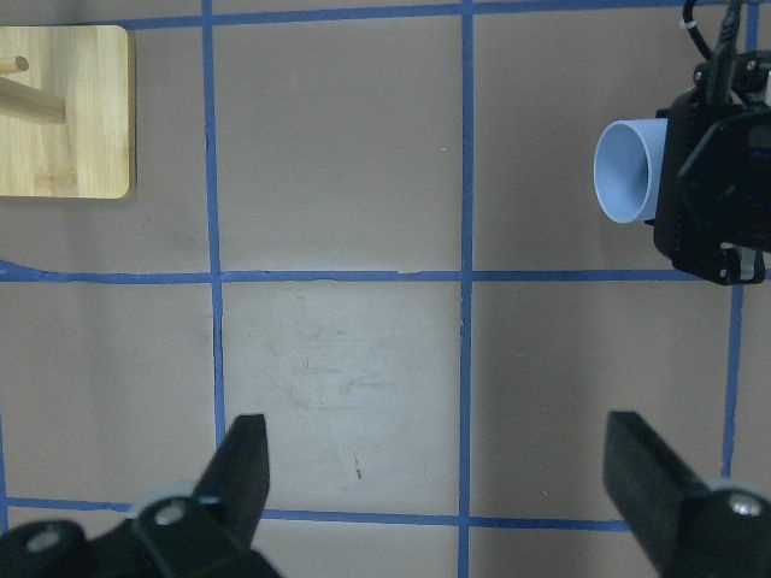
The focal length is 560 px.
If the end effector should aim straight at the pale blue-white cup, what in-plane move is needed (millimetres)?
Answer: right: 161; up: 87
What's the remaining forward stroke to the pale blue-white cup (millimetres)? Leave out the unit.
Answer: 297
